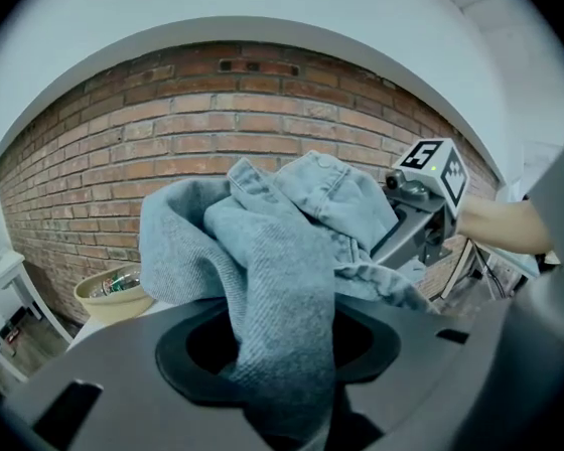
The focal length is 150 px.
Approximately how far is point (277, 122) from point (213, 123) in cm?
17.7

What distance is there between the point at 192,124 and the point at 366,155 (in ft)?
1.777

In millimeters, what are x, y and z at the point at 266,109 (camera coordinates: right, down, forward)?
(-41, -319, 353)

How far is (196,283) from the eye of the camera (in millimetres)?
68

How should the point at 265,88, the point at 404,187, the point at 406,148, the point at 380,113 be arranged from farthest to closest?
1. the point at 406,148
2. the point at 380,113
3. the point at 265,88
4. the point at 404,187

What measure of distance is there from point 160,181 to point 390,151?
774 millimetres

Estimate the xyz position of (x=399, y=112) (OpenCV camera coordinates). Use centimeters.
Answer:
(44.8, -42.7, 41.1)

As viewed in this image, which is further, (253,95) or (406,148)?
(406,148)

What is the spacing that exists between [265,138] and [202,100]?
0.208 meters

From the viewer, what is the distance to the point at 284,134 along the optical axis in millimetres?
387

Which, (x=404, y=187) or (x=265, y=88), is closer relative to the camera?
(x=404, y=187)

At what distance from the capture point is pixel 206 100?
31.2 cm

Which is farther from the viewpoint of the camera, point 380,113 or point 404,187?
point 380,113

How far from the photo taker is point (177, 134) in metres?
0.328

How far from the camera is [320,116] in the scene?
38.4 cm

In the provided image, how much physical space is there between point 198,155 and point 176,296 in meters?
0.414

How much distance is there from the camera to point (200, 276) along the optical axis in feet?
0.226

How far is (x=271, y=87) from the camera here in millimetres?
331

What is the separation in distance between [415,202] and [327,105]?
15.86 inches

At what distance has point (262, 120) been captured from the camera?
362mm

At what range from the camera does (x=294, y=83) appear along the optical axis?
336 mm

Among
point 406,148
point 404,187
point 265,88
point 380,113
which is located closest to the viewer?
point 404,187

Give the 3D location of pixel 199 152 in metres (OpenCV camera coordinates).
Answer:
(-0.224, -0.201, 0.360)
